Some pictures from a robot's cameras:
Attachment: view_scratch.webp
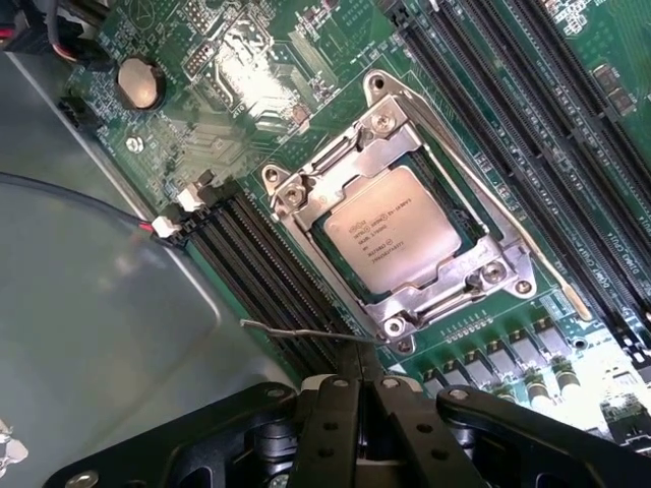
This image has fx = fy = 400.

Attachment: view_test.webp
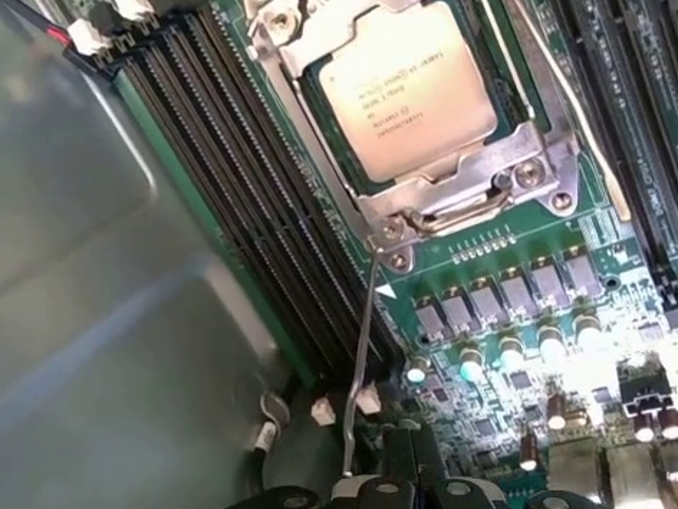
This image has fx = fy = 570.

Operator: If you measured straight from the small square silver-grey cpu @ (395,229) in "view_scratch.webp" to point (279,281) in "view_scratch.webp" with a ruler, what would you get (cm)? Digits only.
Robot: 6.1
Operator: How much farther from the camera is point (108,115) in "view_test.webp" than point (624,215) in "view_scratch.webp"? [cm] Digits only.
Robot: 6.4
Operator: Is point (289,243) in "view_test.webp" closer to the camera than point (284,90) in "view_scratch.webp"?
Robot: No
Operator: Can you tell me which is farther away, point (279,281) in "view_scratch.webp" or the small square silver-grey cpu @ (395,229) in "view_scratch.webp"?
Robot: point (279,281) in "view_scratch.webp"
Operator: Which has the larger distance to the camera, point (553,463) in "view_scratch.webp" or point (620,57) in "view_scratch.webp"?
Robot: point (620,57) in "view_scratch.webp"
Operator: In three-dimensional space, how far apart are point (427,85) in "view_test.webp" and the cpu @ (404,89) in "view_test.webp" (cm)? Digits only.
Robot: 0.7
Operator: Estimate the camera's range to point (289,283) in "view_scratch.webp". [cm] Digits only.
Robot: 18.6
